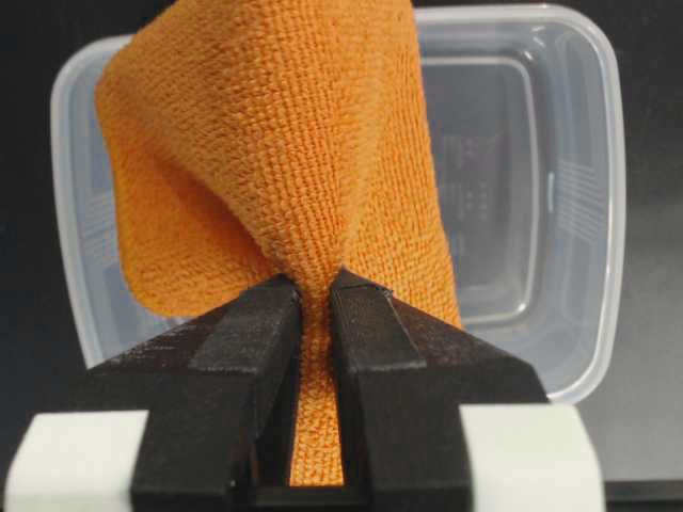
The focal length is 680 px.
> Does the container near [610, 161] appear deeper in the image than pixel [656, 142]? Reply YES or NO.
NO
> Where along the depth axis is pixel [442, 74], counting from the camera? A rough figure will do.
~30 centimetres
> how far away is pixel [652, 65] from the camera in this shot
A rough figure will do.
~29 centimetres
> Tell me: pixel [578, 300] or pixel [639, 415], which is nearer the camera?
pixel [578, 300]
> Out of pixel [612, 206] and pixel [501, 81], which is closer in?
pixel [612, 206]
